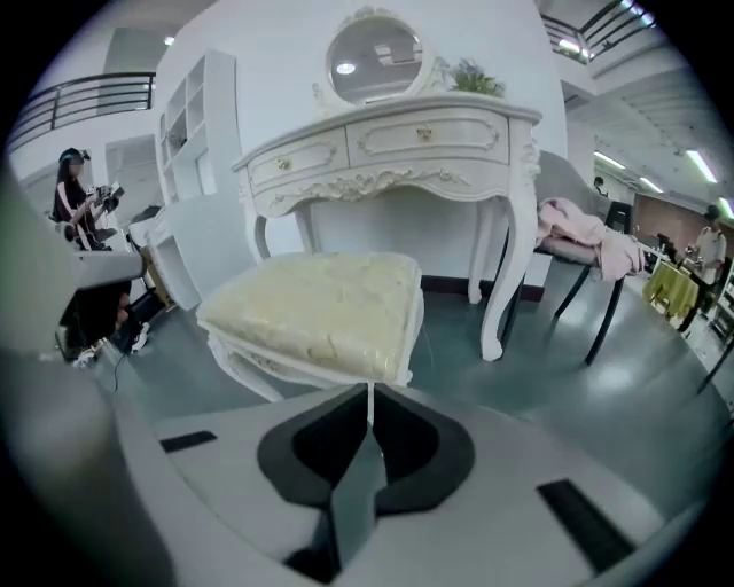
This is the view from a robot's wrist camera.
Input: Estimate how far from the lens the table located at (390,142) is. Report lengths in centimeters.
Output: 34.0 centimeters
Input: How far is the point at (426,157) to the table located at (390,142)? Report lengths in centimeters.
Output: 9.6 centimeters
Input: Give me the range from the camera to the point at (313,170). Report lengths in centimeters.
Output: 43.3 centimeters
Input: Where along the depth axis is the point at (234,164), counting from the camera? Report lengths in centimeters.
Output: 45.2 centimeters
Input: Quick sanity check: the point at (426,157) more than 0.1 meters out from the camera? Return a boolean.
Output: true
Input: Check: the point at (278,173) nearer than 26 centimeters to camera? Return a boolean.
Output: false
